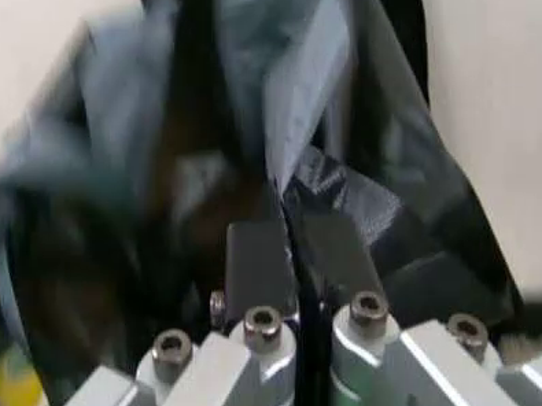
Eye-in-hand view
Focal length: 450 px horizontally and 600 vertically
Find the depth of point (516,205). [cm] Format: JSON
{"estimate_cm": 50.2}
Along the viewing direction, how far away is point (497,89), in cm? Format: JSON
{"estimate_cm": 46.3}
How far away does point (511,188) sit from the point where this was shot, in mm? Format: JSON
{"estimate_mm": 498}
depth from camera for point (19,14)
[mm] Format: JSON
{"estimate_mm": 583}
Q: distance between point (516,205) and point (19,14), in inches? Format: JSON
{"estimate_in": 25.4}
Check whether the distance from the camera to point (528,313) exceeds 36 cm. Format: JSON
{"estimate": true}
